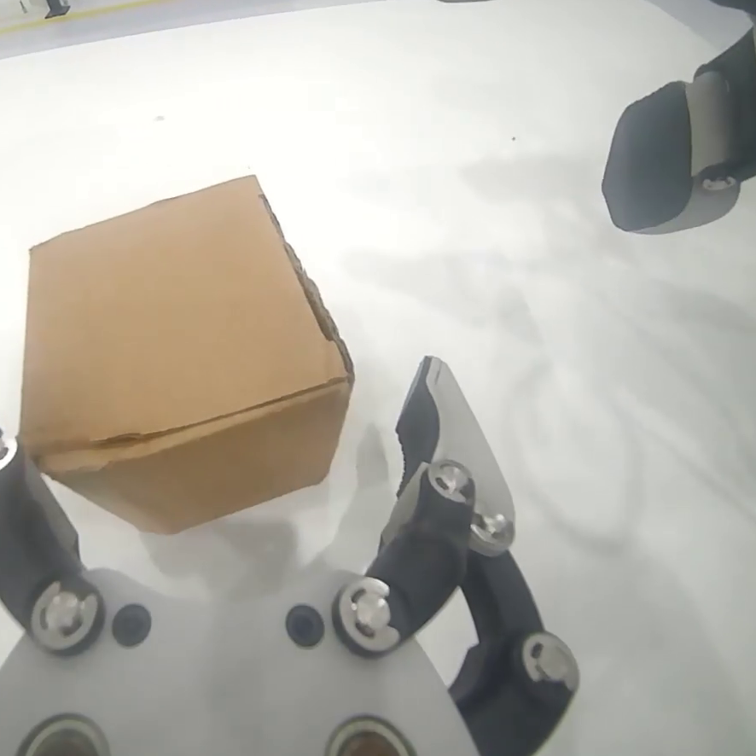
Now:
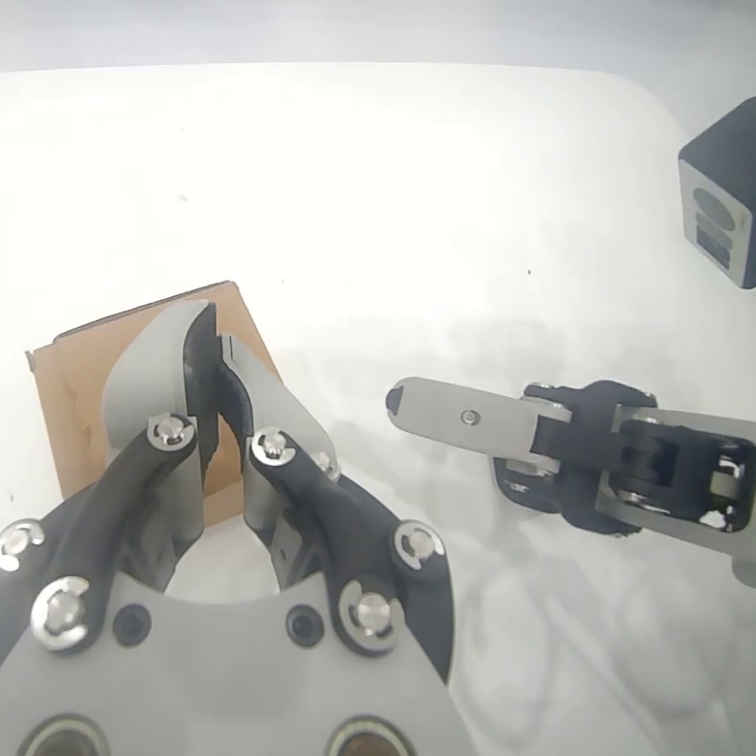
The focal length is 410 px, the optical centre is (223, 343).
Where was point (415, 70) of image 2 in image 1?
[393, 3]
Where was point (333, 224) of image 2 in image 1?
[303, 120]
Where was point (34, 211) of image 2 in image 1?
[27, 142]
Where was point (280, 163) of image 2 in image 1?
[254, 82]
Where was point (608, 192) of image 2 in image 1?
[601, 73]
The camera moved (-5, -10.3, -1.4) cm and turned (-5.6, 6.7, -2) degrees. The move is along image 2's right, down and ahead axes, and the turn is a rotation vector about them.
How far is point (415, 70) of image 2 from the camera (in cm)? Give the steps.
Match in image 1: (393, 3)
Lens distortion: too large to triangulate
Depth by eye: about 38.3 cm
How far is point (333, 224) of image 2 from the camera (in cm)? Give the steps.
Match in image 1: (303, 120)
Lens distortion: small
Without the rotation = (303, 120) rotated by (5.6, -6.7, 2) degrees = (266, 72)
Parallax in y = 72 - 224 = -152 px
Pixels from centre = 72 - 343 = -271 px
Depth = (focal length * move down - pixels from centre * move ahead) / parallax = (410 * (-10.3) - (-271) * (-1.4)) / (-152) = (-4223 - 379.4) / (-152) = -4602.4 / (-152) = 30.3 cm
